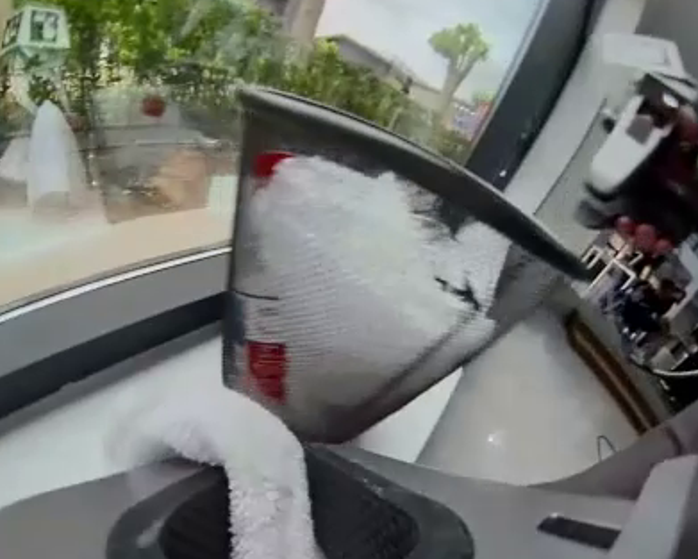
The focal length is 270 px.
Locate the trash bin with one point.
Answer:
(359, 311)

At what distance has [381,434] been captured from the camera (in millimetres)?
256

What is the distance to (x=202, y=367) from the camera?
0.244 meters

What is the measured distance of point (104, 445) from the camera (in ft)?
0.449

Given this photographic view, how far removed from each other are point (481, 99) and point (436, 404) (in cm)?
95.5

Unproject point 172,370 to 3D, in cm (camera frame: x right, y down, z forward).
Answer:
(-17.8, 9.2, 22.5)

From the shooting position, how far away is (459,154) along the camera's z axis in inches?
37.15

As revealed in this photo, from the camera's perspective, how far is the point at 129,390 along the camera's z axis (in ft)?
0.609

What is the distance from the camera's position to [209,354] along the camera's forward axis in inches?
10.26

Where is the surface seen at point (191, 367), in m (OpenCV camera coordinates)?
(-0.162, 0.090, 0.238)

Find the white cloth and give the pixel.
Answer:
[245, 461]

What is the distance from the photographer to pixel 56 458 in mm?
105

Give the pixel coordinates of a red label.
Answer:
(265, 368)

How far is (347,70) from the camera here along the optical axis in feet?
1.671
